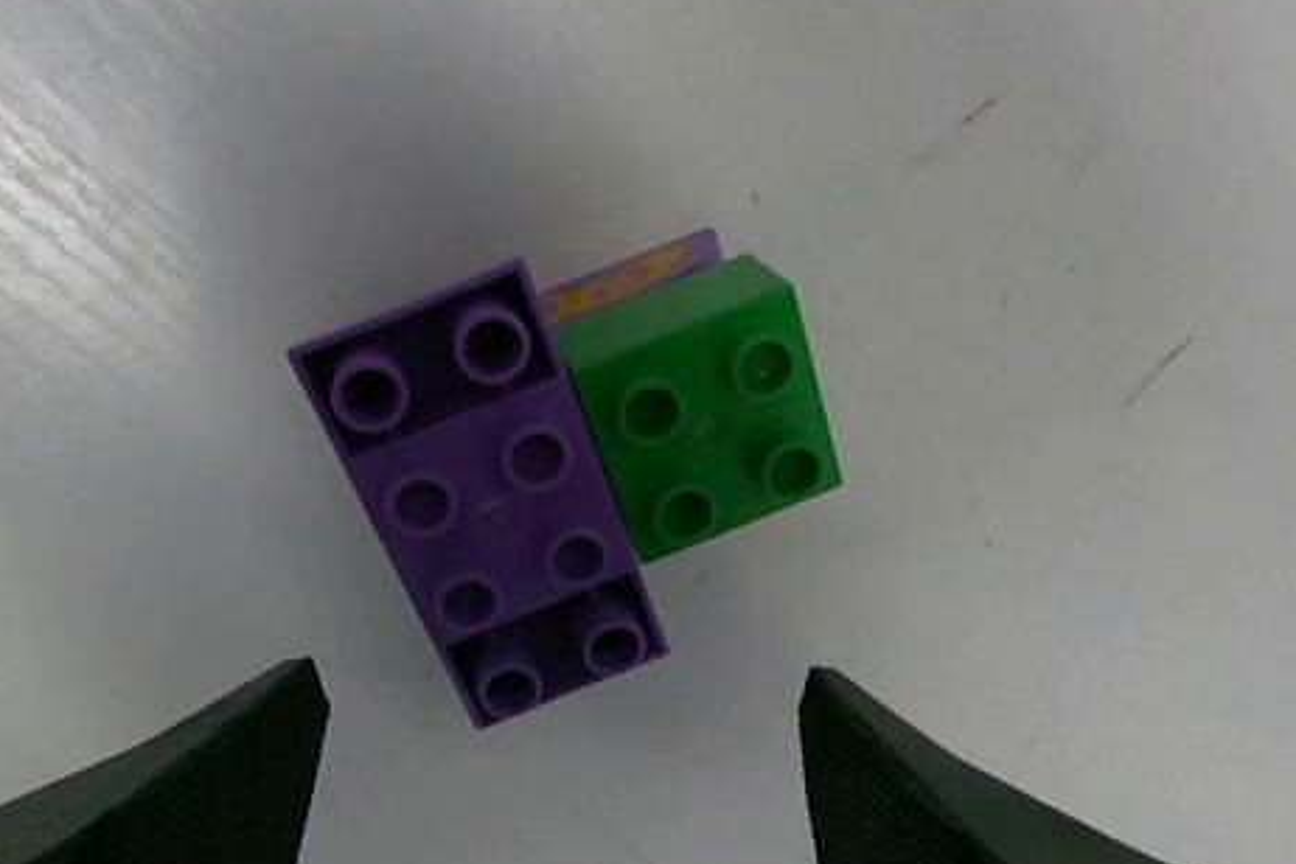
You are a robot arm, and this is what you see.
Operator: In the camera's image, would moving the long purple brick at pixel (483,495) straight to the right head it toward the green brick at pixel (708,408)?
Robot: yes
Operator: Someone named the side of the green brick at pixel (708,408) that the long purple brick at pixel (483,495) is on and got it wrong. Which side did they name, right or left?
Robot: right
